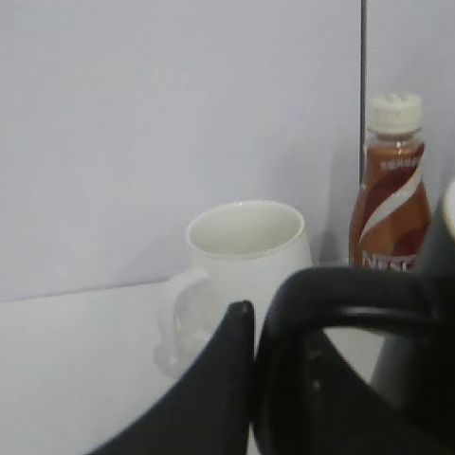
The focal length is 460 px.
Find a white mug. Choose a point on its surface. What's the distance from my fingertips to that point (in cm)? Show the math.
Where the fingertips would meet: pixel (267, 349), depth ≈ 12.0 cm
White mug: pixel (247, 245), depth ≈ 34.9 cm
Ahead = object depth − fingertip depth = 34.9 − 12.0 = 22.9 cm
Right of the fingertips ≈ -0.9 cm
Down from the fingertips ≈ -1.0 cm
Total distance = √(ahead² + right² + down²) = √(22.9² + (-0.9)² + (-1.0)²) = 22.9 cm
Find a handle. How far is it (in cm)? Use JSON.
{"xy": [391, 302], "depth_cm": 8.5}
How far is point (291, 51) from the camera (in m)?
0.35
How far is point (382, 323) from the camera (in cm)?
8.4
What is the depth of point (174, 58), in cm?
34.8
